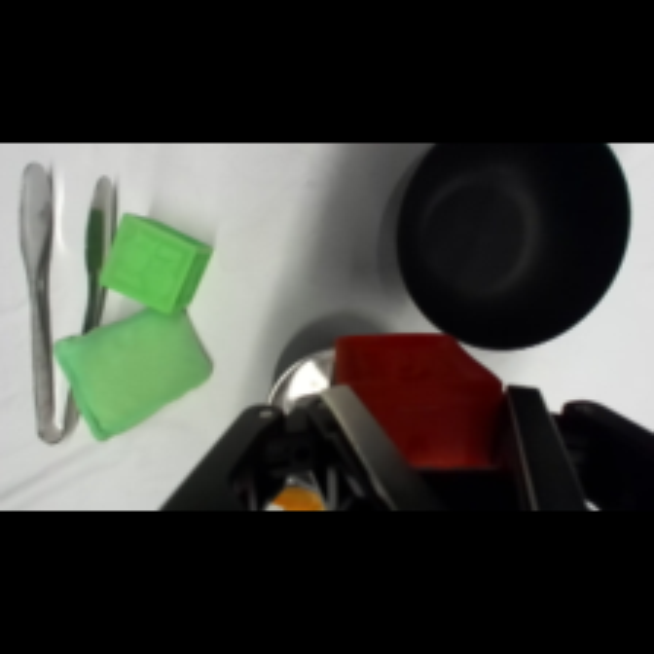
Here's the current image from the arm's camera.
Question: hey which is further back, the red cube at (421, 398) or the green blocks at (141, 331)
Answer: the green blocks

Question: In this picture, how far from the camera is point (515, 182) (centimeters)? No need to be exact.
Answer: approximately 31 cm

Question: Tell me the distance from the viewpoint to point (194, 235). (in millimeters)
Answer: approximately 305 mm

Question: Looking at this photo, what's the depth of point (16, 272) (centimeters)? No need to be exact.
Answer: approximately 30 cm

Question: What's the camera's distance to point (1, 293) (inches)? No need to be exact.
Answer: approximately 12 in

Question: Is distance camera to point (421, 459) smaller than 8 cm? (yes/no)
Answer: no

